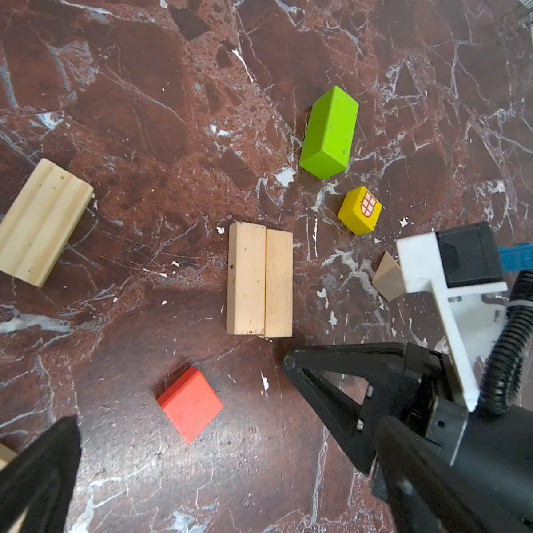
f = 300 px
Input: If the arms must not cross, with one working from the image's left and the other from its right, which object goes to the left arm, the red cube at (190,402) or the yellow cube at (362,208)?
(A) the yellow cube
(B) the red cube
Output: B
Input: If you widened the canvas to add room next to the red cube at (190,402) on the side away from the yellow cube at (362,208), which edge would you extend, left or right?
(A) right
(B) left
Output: B
